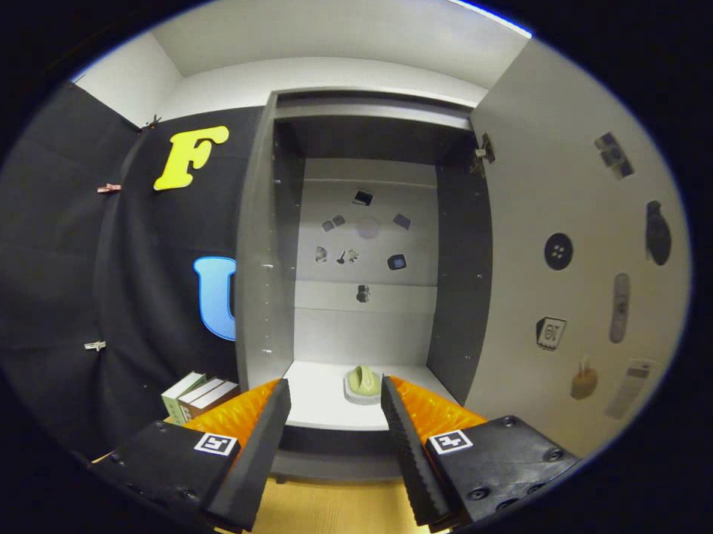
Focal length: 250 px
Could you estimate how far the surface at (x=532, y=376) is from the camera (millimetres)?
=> It's about 191 mm away.
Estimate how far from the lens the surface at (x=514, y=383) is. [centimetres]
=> Depth: 21.8 cm.
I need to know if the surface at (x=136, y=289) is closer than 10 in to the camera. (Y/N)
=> N
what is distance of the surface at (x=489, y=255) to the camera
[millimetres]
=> It's 334 mm away.
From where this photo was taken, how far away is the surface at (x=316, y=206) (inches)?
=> It's 23.4 in away.
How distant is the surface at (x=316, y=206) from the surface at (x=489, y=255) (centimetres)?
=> Best guess: 42.5 cm.
